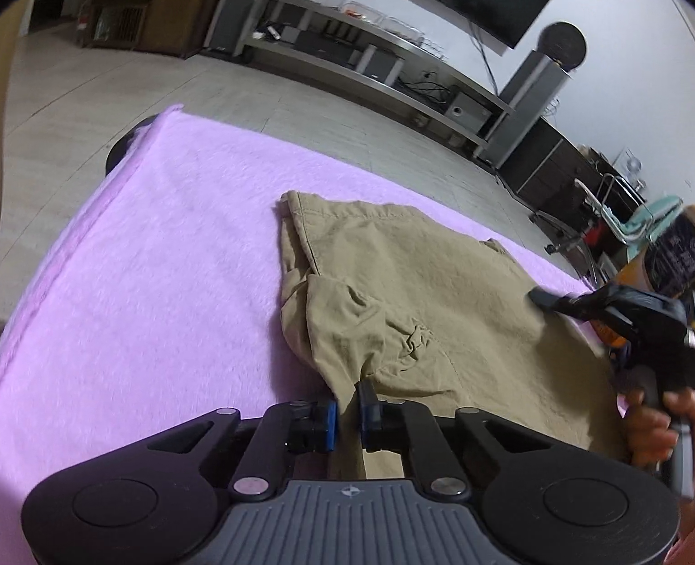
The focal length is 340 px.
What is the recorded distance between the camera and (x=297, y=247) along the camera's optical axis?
0.205m

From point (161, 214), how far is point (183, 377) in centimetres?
10.5

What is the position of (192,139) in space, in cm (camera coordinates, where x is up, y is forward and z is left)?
(12.0, 24.1, 12.7)

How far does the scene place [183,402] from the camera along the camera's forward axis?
0.122m

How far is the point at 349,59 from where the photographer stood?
1.630m

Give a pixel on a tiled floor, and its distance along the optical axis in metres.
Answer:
[123,86], 0.956 metres

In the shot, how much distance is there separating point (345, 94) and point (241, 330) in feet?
6.610

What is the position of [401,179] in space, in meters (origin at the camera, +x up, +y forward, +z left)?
(0.421, 1.321, -0.216)

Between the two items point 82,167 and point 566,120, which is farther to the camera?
point 566,120

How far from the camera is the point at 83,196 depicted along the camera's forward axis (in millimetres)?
581

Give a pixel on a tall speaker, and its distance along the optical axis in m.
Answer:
(532, 96), 1.695 m

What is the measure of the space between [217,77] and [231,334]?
161.0 centimetres

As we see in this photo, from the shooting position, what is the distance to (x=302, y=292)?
167 mm

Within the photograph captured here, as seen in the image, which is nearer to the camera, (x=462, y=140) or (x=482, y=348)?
(x=482, y=348)

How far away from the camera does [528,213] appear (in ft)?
6.467

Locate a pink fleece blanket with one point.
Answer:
(168, 259)

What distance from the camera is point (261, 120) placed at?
1.149m

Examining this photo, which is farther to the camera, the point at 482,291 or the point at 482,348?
the point at 482,291

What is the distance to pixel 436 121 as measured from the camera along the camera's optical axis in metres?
1.985

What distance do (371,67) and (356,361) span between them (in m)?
1.925
